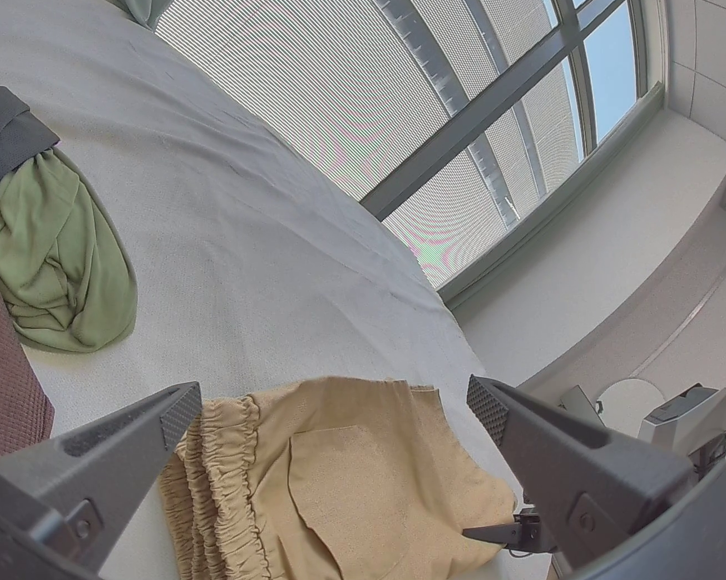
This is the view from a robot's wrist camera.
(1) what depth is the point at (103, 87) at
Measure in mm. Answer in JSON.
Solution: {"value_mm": 230}
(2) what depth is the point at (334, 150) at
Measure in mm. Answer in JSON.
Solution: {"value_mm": 1231}
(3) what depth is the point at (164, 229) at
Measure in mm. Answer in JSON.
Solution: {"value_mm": 240}
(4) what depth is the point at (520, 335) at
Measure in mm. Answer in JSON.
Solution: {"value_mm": 1902}
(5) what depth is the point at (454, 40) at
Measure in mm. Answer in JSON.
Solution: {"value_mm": 990}
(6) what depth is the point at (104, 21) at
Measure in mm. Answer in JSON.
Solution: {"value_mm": 294}
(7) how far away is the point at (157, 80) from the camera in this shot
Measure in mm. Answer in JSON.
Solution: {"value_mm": 374}
